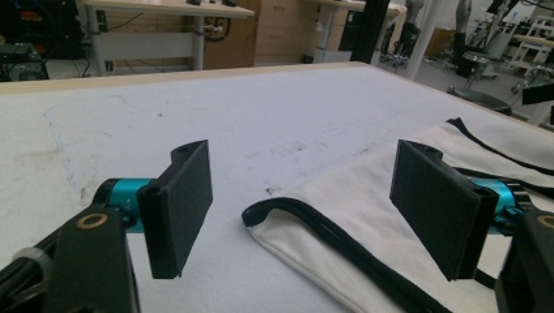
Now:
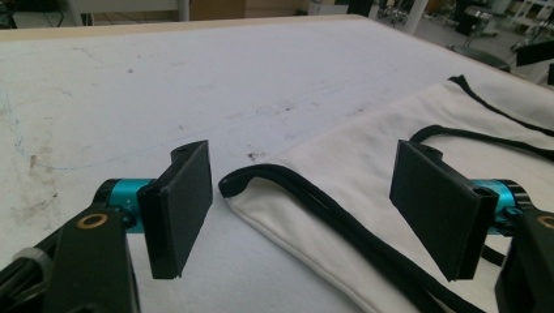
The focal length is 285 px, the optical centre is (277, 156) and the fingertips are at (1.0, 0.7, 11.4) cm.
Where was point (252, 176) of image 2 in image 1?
[271, 208]
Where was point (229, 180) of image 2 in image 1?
[251, 211]
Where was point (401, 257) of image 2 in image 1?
[407, 282]
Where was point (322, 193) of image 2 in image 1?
[332, 223]
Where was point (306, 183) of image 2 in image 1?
[318, 214]
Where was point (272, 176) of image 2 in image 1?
[288, 208]
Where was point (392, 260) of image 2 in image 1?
[399, 284]
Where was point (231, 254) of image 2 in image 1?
[254, 277]
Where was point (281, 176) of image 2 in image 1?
[296, 208]
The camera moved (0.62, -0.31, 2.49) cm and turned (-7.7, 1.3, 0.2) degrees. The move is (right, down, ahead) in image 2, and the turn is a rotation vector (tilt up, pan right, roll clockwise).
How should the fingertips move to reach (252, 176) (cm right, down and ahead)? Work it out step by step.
Same point in image 1: (271, 208)
Lens distortion: small
With the camera's turn undone = (271, 208) rotated by (7.7, -1.3, -0.2) degrees = (265, 169)
Shift in x = 265 - 252 = 13 px
Pixels from centre = 265 - 277 = -12 px
Depth = (focal length * move right - pixels from centre * move ahead) / shift = (285 * 0.62 - (-12) * 2.49) / 13 = (176.7 - (-29.88)) / 13 = 206.58 / 13 = 15.9 cm
Right of the camera = (x - centre x) * depth / focal length = (252 - 277) * 15.9 / 285 = -1.4 cm
Down from the camera = (y - centre y) * depth / focal length = (176 - 156) * 15.9 / 285 = 1.1 cm
From the fingertips = (right, down, depth) - fingertips = (-1.4, 1.1, 15.9) - (1.0, 0.7, 11.4) = (-2.4, 0.4, 4.5) cm
Would the fingertips close on that exact spot? no
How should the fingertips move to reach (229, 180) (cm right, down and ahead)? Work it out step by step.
Same point in image 1: (251, 211)
Lens distortion: small
With the camera's turn undone = (251, 211) rotated by (7.7, -1.3, -0.2) degrees = (245, 172)
Shift in x = 245 - 229 = 16 px
Pixels from centre = 245 - 277 = -32 px
Depth = (focal length * move right - pixels from centre * move ahead) / shift = (285 * 0.62 - (-32) * 2.49) / 16 = (176.7 - (-79.68)) / 16 = 256.38 / 16 = 16.0 cm
Right of the camera = (x - centre x) * depth / focal length = (229 - 277) * 16.0 / 285 = -2.7 cm
Down from the camera = (y - centre y) * depth / focal length = (180 - 156) * 16.0 / 285 = 1.3 cm
From the fingertips = (right, down, depth) - fingertips = (-2.7, 1.3, 16.0) - (1.0, 0.7, 11.4) = (-3.7, 0.6, 4.6) cm
Would the fingertips close on that exact spot? no
